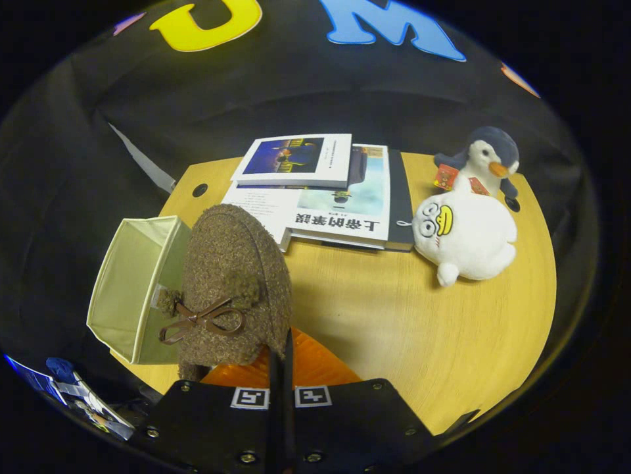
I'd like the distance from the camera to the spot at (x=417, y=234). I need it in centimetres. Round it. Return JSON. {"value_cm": 33}
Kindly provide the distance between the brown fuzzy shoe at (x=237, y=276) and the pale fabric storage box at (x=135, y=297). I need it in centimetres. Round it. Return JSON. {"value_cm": 45}
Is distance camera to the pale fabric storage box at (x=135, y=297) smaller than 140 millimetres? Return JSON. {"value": false}
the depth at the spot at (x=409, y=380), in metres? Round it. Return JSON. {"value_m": 0.25}
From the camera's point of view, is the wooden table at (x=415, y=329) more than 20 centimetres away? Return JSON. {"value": true}
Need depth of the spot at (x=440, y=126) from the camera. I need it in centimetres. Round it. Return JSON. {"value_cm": 43}
